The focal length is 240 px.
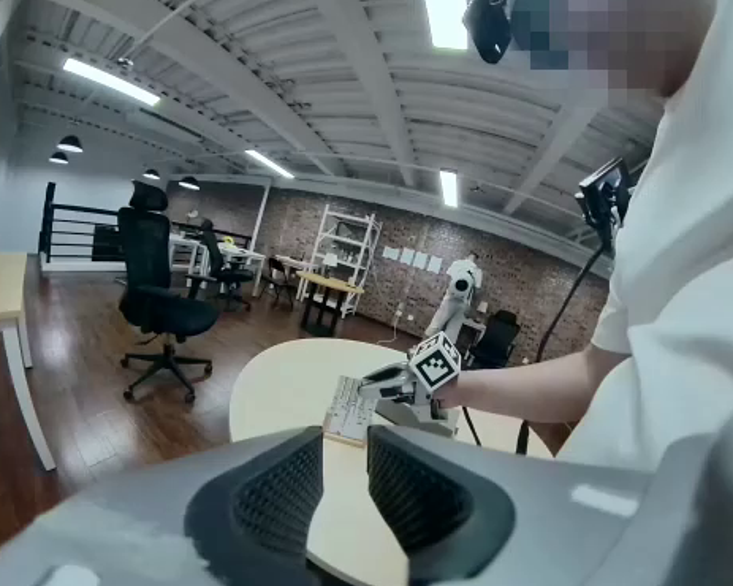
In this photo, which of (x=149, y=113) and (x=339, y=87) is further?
(x=149, y=113)

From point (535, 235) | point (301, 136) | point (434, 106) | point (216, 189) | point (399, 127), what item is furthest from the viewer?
point (216, 189)

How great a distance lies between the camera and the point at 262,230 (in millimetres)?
5124

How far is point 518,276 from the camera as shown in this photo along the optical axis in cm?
393.2

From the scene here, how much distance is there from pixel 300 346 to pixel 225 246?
331.6 centimetres

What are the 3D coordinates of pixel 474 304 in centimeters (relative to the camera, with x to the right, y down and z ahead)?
(193.0, 20.2, 417.1)

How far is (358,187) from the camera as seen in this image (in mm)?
4492

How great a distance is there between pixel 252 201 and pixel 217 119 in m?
2.037

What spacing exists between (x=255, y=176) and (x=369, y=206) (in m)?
2.888

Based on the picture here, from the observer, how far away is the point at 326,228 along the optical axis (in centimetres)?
470.0

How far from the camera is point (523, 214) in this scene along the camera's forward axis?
12.675 feet

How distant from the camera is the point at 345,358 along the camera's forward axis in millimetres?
919

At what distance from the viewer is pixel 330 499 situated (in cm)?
31.2

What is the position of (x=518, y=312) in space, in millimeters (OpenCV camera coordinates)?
(2710, 330, 3967)

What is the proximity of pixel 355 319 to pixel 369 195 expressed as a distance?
2.374 meters

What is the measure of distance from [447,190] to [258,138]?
3.636 m

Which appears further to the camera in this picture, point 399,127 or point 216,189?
point 216,189

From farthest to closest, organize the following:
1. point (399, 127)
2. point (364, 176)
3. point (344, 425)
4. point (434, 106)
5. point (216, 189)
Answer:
point (216, 189) > point (364, 176) > point (399, 127) > point (434, 106) > point (344, 425)

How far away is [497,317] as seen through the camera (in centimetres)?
365.5

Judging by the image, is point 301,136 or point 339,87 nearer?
point 339,87

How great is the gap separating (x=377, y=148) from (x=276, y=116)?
5.227 ft

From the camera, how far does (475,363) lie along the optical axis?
3548 millimetres

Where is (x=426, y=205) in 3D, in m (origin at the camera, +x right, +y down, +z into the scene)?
(1.101, -1.582, 4.198)
